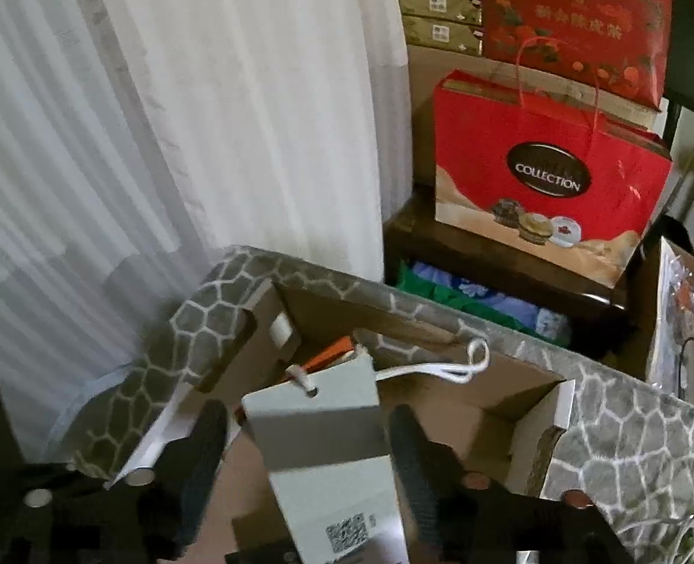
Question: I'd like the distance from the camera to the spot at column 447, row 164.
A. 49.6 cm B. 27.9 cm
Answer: A

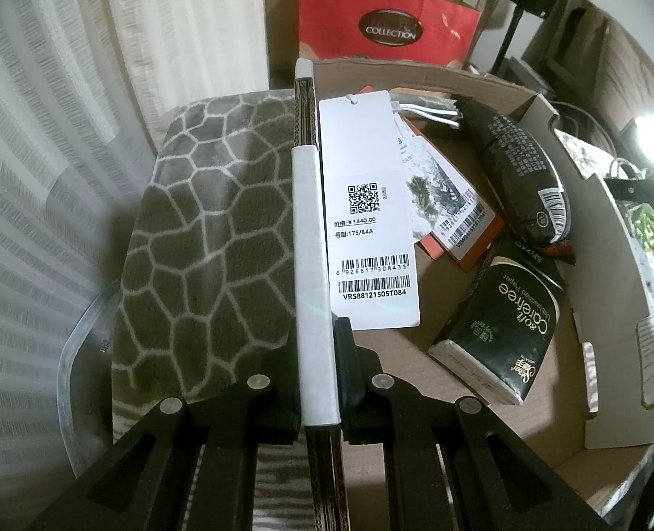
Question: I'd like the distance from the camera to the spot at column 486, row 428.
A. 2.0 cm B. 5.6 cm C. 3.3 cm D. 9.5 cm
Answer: B

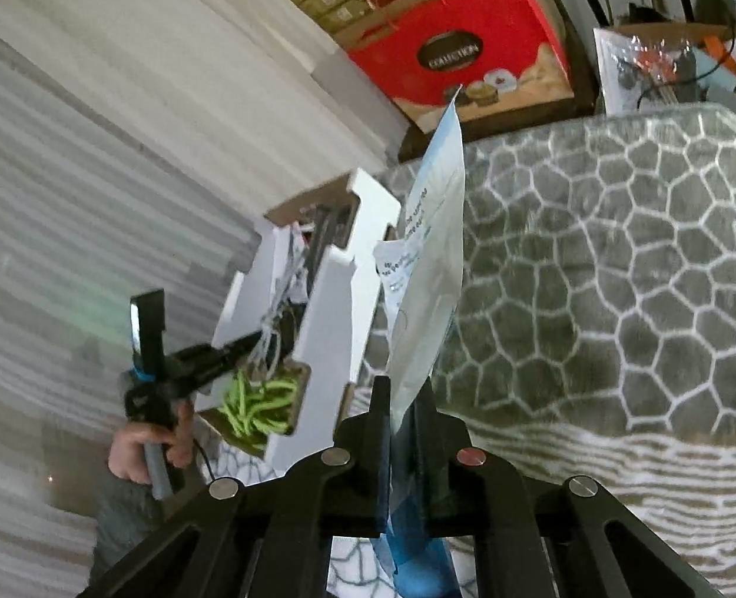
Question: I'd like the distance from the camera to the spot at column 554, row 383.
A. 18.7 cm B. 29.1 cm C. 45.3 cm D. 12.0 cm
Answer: A

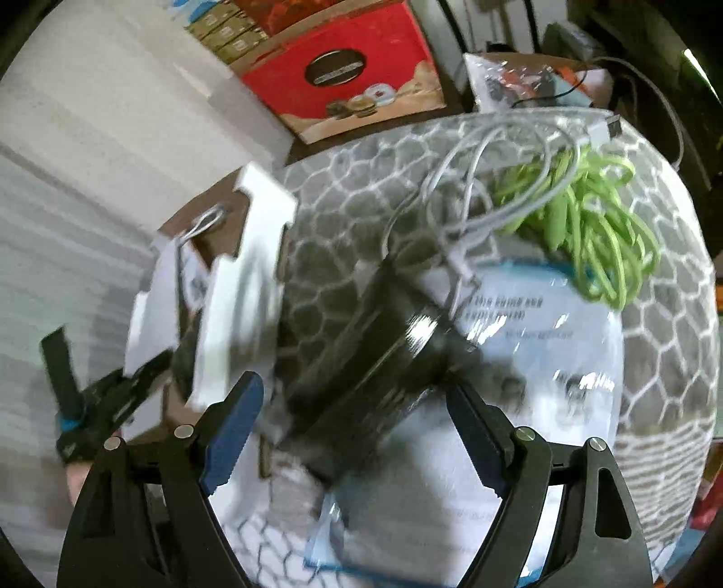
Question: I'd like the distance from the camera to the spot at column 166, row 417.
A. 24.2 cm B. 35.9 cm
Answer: A

